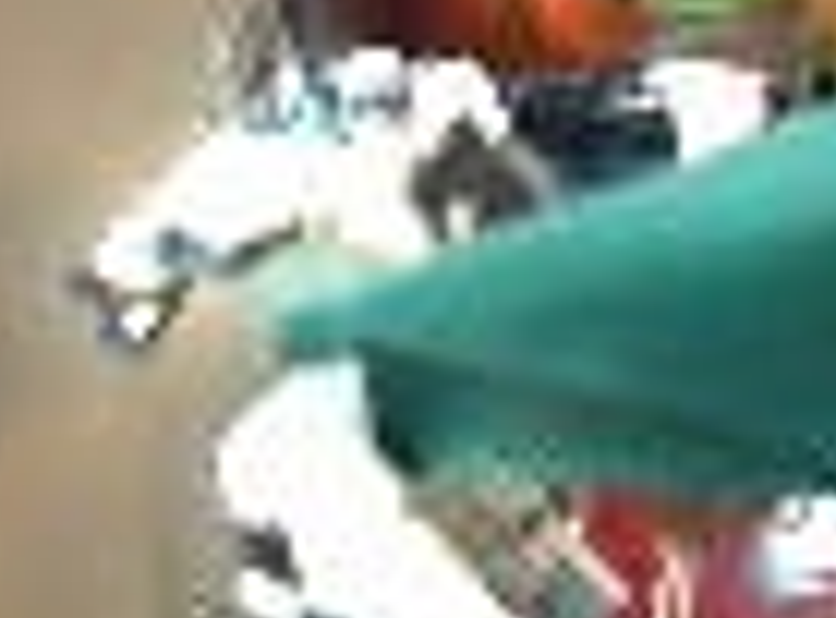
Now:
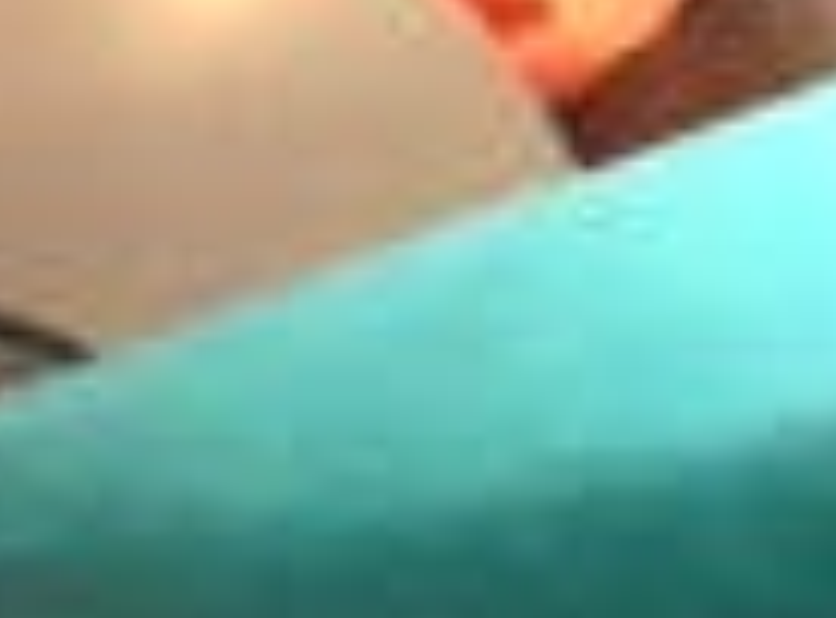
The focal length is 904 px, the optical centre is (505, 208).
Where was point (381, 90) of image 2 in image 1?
out of view
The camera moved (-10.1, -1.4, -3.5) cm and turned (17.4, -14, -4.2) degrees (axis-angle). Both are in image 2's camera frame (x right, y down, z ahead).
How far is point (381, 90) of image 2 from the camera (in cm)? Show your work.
Match in image 1: out of view, so can't triangulate
Estimated depth ≈ 61.2 cm
